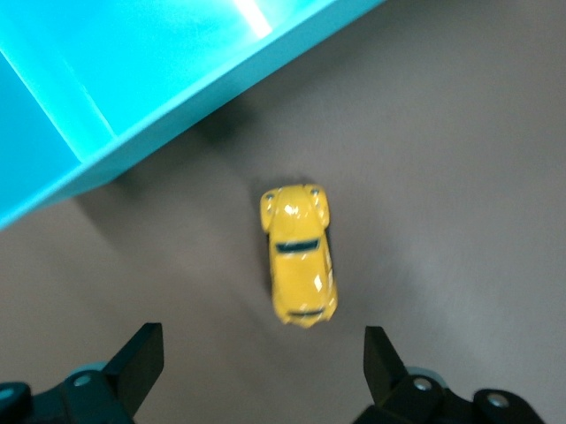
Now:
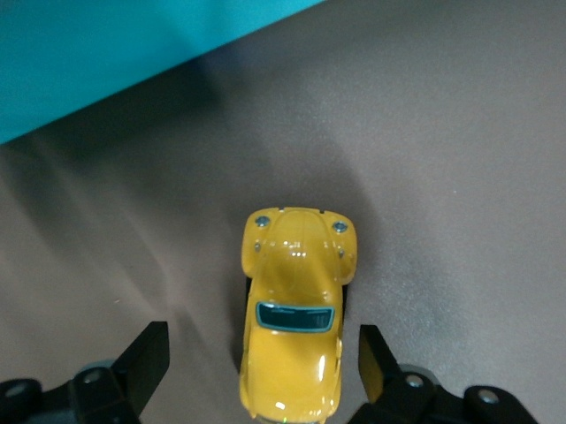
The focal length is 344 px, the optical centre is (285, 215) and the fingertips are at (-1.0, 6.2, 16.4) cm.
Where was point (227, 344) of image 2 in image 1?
[261, 282]
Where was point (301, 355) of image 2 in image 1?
[306, 268]
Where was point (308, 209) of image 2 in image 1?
[295, 185]
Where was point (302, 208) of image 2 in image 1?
[291, 185]
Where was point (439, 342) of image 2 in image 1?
[392, 256]
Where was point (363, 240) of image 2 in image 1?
[331, 200]
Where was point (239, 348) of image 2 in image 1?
[268, 279]
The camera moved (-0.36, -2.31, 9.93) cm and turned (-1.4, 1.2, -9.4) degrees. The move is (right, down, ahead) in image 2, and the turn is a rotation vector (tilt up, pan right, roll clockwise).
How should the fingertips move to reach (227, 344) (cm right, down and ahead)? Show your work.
In image 1: (261, 282)
Lens distortion: small
Corrected for the turn = (261, 282) rotated by (1.4, -1.2, 9.4) degrees = (244, 268)
Shift in y = 268 - 344 = -76 px
Pixels from centre = 268 - 215 = 53 px
Depth = (focal length * move down - pixels from centre * move ahead) / shift = (344 * (-2.31) - 53 * 9.93) / (-76) = (-794.64 - 526.29) / (-76) = -1320.93 / (-76) = 17.4 cm
Right of the camera = (x - centre x) * depth / focal length = (227 - 285) * 17.4 / 344 = -2.9 cm
Down from the camera = (y - centre y) * depth / focal length = (344 - 215) * 17.4 / 344 = 6.5 cm
From the fingertips = (right, down, depth) - fingertips = (-2.9, 6.5, 17.4) - (-1.0, 6.2, 16.4) = (-1.9, 0.3, 1.0) cm
Between the fingers? maybe
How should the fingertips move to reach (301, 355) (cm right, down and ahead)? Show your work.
In image 1: (306, 268)
Lens distortion: small
Corrected for the turn = (306, 268) rotated by (1.4, -1.2, 9.4) degrees = (291, 262)
Shift in y = 262 - 355 = -93 px
Pixels from centre = 262 - 215 = 47 px
Depth = (focal length * move down - pixels from centre * move ahead) / shift = (344 * (-2.31) - 47 * 9.93) / (-93) = (-794.64 - 466.71) / (-93) = -1261.35 / (-93) = 13.6 cm
Right of the camera = (x - centre x) * depth / focal length = (301 - 285) * 13.6 / 344 = 0.6 cm
Down from the camera = (y - centre y) * depth / focal length = (355 - 215) * 13.6 / 344 = 5.5 cm
From the fingertips = (right, down, depth) - fingertips = (0.6, 5.5, 13.6) - (-1.0, 6.2, 16.4) = (1.6, -0.7, -2.8) cm
Between the fingers? maybe
